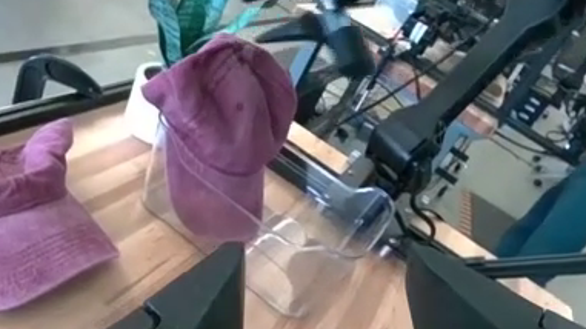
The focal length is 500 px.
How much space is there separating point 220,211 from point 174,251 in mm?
70

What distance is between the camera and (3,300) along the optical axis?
37.3cm

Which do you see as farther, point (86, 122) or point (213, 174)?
point (86, 122)

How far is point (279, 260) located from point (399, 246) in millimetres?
223

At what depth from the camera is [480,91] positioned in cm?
64.7

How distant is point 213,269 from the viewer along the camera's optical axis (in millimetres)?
88

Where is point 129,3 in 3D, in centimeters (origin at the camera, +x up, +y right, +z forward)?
(117.1, -119.0, 366.8)

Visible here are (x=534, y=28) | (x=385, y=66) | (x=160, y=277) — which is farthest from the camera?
(x=385, y=66)

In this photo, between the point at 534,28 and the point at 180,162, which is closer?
the point at 180,162

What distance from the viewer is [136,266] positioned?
0.486 metres

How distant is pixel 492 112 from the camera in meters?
1.799

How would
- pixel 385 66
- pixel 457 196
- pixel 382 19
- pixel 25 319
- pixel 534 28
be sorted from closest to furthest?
1. pixel 25 319
2. pixel 534 28
3. pixel 385 66
4. pixel 382 19
5. pixel 457 196

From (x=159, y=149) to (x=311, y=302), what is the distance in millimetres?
238

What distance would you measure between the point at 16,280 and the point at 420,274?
375 mm

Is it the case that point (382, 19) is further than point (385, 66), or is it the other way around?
point (382, 19)

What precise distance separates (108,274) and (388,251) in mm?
404

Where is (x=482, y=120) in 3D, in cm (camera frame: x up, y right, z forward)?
(15.0, 65.1, 171.7)

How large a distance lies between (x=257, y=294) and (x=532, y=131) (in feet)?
5.927

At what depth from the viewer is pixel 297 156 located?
2.519 ft

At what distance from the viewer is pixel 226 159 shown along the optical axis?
19.57 inches

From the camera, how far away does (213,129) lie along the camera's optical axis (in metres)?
0.495

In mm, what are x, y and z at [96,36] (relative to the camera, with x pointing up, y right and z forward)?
(769, -1181, 3007)

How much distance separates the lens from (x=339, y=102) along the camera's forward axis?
9.305ft
